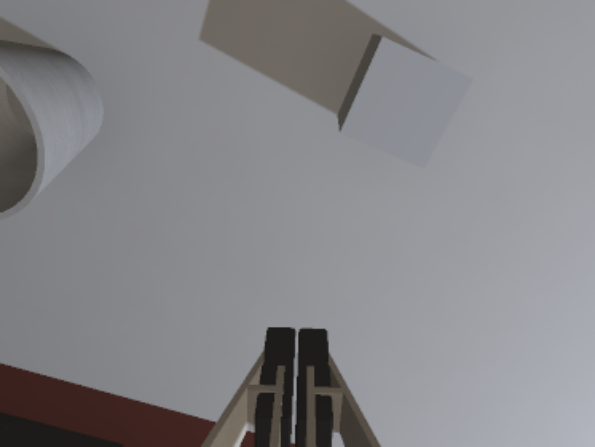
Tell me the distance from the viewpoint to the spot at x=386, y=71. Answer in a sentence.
The z-distance from the camera to the spot at x=386, y=71 is 19.6 centimeters.
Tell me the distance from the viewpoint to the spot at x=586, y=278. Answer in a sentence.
The z-distance from the camera to the spot at x=586, y=278 is 28.0 centimeters.
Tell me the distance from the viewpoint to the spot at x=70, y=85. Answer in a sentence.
The z-distance from the camera to the spot at x=70, y=85 is 21.7 centimeters.
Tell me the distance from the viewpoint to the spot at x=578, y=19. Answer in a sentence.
The z-distance from the camera to the spot at x=578, y=19 is 22.3 centimeters.
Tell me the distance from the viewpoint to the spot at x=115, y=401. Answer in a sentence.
The z-distance from the camera to the spot at x=115, y=401 is 151.4 centimeters.
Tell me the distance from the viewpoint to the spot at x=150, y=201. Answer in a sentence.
The z-distance from the camera to the spot at x=150, y=201 is 27.6 centimeters.
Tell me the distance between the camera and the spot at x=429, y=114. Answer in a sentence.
The estimated depth of the spot at x=429, y=114 from the camera is 20.2 centimeters.
